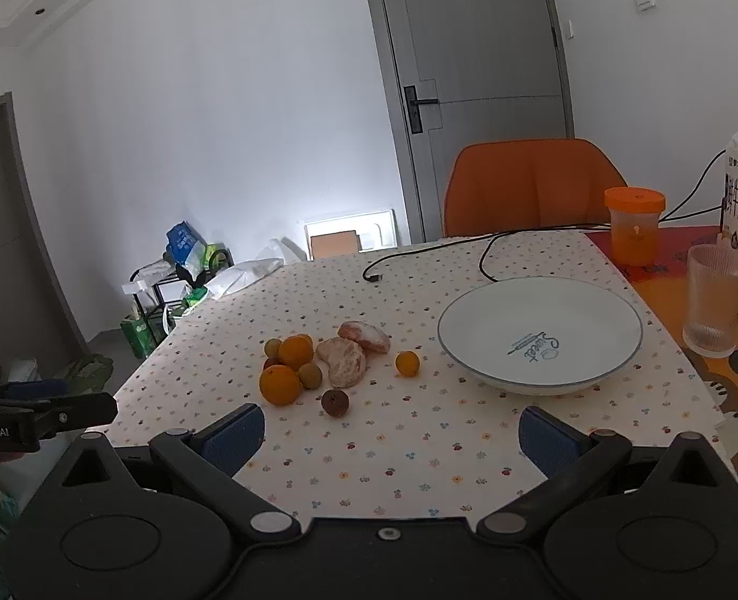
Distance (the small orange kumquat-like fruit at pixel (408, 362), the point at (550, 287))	195 mm
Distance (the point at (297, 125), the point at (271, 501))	1846 mm
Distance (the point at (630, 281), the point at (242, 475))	528 mm
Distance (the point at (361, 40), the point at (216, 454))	1946 mm
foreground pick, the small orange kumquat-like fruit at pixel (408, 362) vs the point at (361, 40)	the small orange kumquat-like fruit at pixel (408, 362)
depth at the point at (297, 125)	1798 mm
